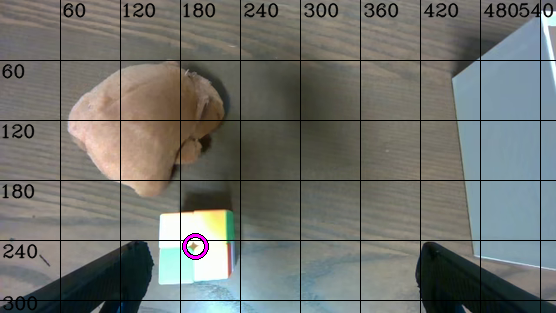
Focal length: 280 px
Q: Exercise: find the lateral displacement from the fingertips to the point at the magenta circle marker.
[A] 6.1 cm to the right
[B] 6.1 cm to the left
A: B
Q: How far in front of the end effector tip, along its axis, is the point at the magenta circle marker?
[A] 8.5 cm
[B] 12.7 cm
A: A
